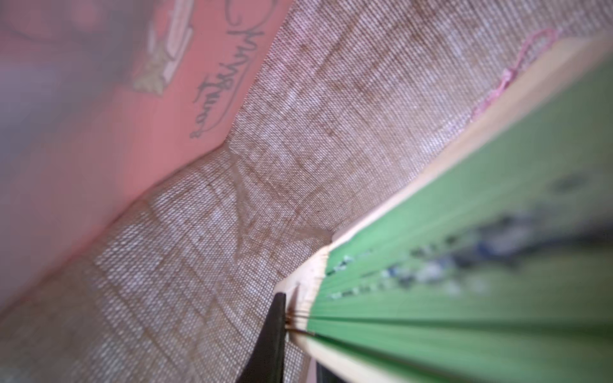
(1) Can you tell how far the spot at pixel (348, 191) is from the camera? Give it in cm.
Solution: 21.9 cm
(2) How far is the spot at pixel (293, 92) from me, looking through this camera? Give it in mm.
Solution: 187 mm
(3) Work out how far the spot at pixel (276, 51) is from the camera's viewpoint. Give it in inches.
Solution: 6.8 in
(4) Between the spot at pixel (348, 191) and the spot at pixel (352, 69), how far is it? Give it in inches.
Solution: 4.1 in
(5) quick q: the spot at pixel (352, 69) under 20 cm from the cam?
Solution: yes
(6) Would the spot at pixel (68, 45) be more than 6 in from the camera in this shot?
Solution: no
